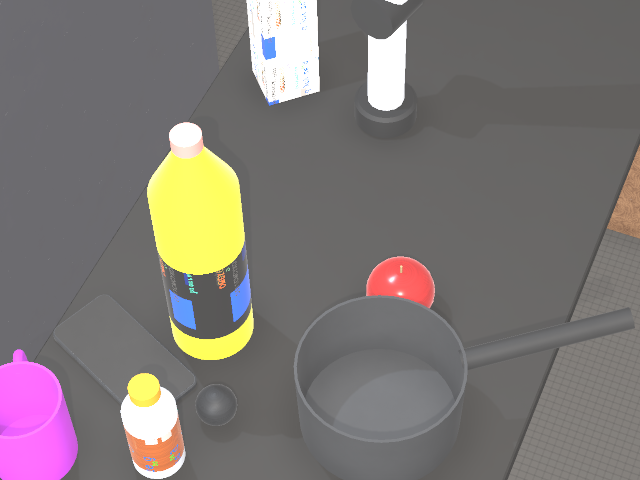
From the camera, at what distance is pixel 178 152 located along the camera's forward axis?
4.390 ft

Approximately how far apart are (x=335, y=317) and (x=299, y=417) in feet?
0.35

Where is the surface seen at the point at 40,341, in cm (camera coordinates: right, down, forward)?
(-44.0, 16.0, 231.8)

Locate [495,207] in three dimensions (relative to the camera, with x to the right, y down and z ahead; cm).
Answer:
(20.0, -3.7, 167.6)

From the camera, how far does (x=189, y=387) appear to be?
60.28 inches

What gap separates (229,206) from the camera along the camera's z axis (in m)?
1.39

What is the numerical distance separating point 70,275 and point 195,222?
1016 mm

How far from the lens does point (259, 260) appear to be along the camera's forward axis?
64.50 inches

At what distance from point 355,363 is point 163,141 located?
107.9cm

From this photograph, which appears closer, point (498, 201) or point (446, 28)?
point (498, 201)

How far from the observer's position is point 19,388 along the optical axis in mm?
1476

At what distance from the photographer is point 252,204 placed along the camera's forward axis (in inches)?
66.41

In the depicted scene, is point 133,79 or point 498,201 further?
point 133,79

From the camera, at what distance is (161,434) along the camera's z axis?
4.633ft

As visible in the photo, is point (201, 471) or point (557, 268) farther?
point (557, 268)

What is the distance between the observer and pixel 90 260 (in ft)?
7.88

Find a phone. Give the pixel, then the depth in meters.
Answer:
[120,350], 1.560 meters

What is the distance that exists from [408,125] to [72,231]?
0.76m
